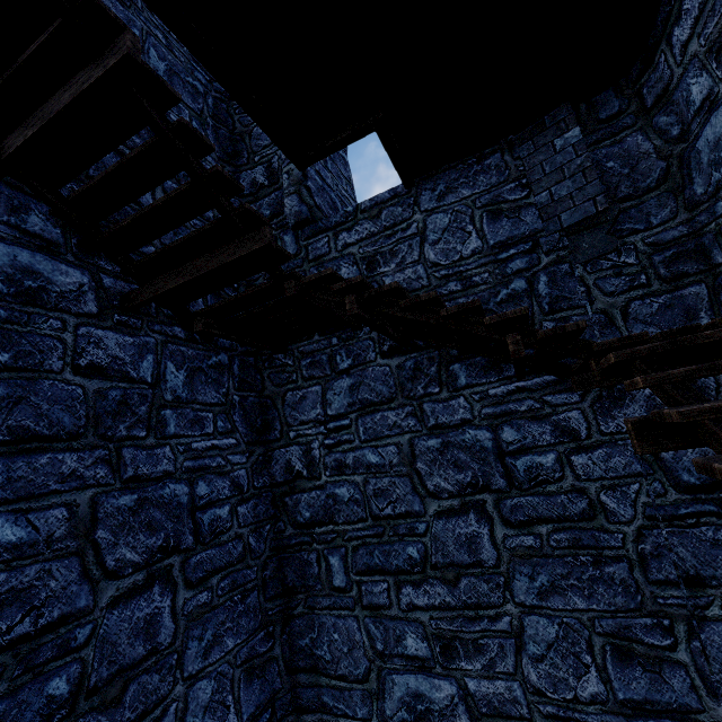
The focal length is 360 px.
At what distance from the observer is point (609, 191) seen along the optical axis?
13.9 ft

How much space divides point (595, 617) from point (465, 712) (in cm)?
186

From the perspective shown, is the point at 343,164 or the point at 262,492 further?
the point at 343,164

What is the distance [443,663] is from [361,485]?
222 centimetres

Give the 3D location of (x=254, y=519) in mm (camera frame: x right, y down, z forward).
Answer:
(-1518, 2257, 5141)

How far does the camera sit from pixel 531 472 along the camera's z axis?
13.7 ft

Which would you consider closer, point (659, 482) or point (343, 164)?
point (659, 482)

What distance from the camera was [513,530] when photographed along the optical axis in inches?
164

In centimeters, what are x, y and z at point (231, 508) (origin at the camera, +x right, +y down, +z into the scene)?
(-173, 197, 483)

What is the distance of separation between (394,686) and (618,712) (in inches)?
93.8

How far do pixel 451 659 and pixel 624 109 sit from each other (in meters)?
6.77

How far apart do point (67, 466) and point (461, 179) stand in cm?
563

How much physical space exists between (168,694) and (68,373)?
329 centimetres

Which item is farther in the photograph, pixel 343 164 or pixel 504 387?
pixel 343 164

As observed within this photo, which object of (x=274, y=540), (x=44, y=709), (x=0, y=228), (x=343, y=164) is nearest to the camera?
(x=44, y=709)

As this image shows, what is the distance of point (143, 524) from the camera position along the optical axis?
3746 millimetres

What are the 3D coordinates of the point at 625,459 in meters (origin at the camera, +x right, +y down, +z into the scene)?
(2.81, 1.05, 3.83)

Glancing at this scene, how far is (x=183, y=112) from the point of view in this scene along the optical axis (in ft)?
19.6

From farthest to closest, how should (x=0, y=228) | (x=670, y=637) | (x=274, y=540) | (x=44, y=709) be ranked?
(x=274, y=540) → (x=670, y=637) → (x=0, y=228) → (x=44, y=709)

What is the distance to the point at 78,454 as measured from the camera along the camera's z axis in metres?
3.37

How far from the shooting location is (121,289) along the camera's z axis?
4.18 m

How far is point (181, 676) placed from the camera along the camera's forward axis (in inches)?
146

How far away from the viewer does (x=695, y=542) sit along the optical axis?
352 centimetres
